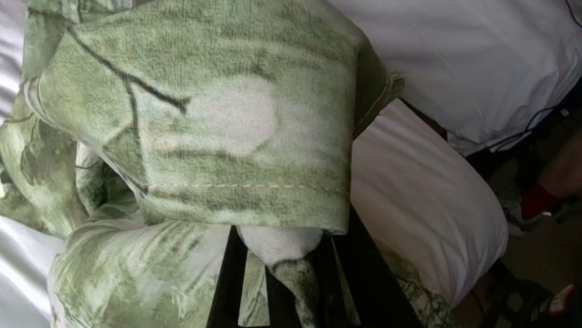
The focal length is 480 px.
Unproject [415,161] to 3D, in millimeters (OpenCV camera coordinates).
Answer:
(157, -2, 630)

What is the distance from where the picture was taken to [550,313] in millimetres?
528

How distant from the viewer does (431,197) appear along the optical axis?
608 millimetres

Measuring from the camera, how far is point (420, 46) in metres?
1.179

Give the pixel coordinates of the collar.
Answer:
(216, 102)

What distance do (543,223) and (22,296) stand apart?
1681mm

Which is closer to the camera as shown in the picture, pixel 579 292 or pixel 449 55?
pixel 579 292

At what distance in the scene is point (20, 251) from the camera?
1.207 ft

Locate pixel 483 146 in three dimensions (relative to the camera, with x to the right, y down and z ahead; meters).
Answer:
(0.477, -0.041, 1.250)

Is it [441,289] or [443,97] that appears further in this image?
[443,97]

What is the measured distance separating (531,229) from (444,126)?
1.870 feet

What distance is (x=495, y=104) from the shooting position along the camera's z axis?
114.8cm

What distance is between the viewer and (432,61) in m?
1.178

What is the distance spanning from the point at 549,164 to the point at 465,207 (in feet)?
3.039

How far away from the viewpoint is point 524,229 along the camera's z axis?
1.544 meters

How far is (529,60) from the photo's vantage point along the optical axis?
3.557 feet

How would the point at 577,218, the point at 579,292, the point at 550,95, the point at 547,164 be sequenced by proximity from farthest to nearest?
the point at 577,218 > the point at 547,164 > the point at 550,95 > the point at 579,292

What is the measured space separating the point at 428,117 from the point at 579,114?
0.349 metres
